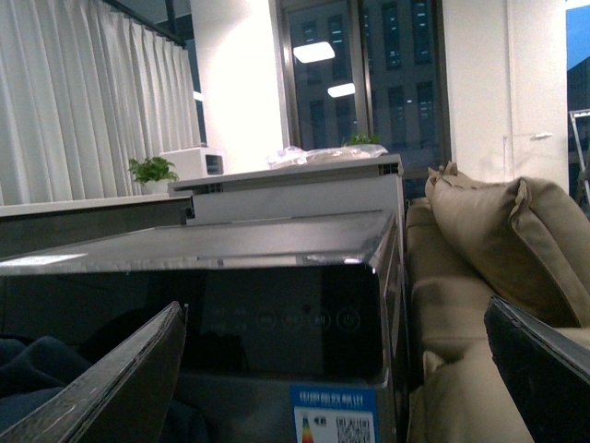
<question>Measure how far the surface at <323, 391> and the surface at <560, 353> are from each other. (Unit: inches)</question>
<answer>9.1in</answer>
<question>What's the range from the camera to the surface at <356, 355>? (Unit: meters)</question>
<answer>0.276m</answer>
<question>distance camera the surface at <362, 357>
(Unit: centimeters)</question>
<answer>27.5cm</answer>
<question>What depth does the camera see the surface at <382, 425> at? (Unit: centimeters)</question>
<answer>27.0cm</answer>
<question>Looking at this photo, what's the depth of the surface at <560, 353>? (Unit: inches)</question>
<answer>2.9in</answer>
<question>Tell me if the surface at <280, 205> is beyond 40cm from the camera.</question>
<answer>yes</answer>
